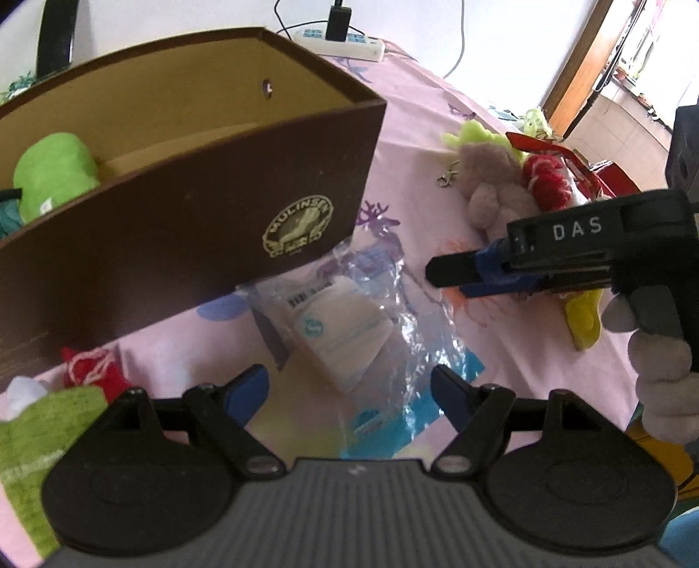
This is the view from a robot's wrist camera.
What distance separates the grey-brown plush bear at (494, 184) from the camera? Reply in plain English.
Roughly 26.0 centimeters.
Depth comparison between the brown box at (188, 192) and the red knitted toy at (548, 179): which is farther? Reply in plain English.
I think the red knitted toy.
Of the two, the pink deer-print cloth at (415, 114) and the yellow plush at (583, 315), which is closest to the camera? Reply in plain English.
The yellow plush sits closer.
How far are the red knitted toy at (548, 179) and the pink deer-print cloth at (415, 114) from each other? Reply in plain English.
About 21.7 centimeters apart.
What's the camera-distance offset of the surface at (345, 181) beyond the surface at (123, 413)? Reply in plain English.
Just about 9.2 centimeters.
